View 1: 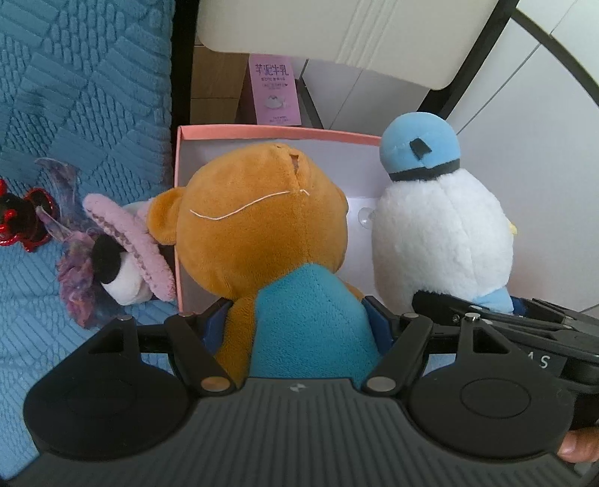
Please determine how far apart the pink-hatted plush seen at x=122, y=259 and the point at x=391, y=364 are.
Roughly 20.5cm in a straight line.
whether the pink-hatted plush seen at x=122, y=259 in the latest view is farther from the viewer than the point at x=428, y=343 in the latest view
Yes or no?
yes
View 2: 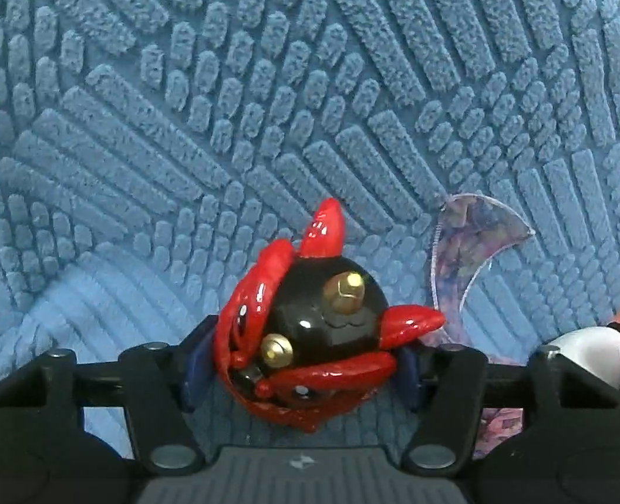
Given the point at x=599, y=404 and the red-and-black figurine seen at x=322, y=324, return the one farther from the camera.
The red-and-black figurine seen at x=322, y=324 lies farther out.
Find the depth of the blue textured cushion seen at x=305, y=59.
Around 12.2cm.
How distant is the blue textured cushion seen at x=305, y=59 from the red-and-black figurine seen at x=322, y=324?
Approximately 7.7cm.
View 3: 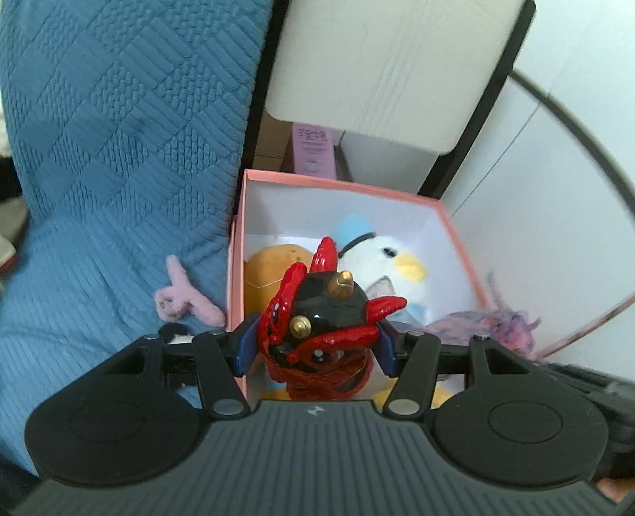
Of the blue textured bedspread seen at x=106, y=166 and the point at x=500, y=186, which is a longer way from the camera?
The point at x=500, y=186 is further.
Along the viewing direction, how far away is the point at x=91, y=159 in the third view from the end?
It's 18.3cm away.
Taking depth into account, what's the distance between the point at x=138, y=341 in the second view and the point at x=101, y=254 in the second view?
I'd say 4.3cm.
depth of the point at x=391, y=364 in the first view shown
Its depth is about 6.9cm.
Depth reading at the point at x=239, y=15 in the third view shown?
Roughly 20.4cm.
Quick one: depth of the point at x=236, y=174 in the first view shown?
The depth is 12.5cm.
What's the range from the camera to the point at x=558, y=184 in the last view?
I'd estimate 34.7cm.
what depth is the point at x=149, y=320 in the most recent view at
32.6cm or so.
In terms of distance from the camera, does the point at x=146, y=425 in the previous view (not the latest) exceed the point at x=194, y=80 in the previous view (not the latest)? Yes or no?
no
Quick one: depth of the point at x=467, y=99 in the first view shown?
Looks like 39.0cm.
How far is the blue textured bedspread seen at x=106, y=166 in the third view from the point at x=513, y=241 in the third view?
Somewhere around 63.9cm.
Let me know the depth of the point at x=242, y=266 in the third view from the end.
Around 12.6cm.
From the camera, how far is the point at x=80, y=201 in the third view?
The point at x=80, y=201 in the third view sits about 33.5cm away.
